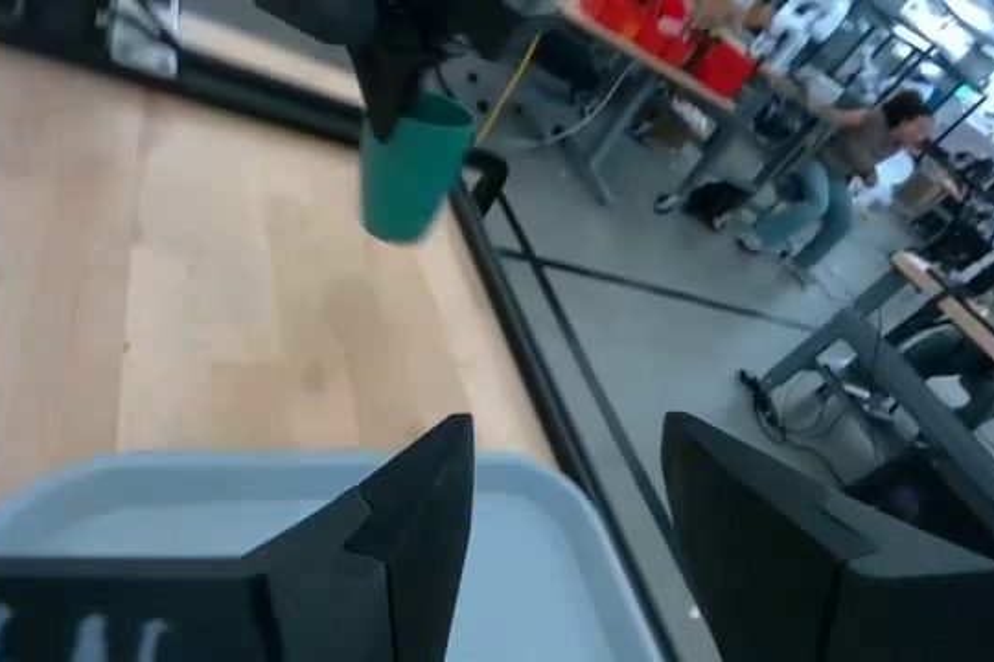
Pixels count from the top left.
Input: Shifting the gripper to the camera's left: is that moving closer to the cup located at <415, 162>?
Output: yes
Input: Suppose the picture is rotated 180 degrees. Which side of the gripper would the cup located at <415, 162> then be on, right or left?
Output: right
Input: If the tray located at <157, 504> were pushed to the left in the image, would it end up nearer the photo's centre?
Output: no
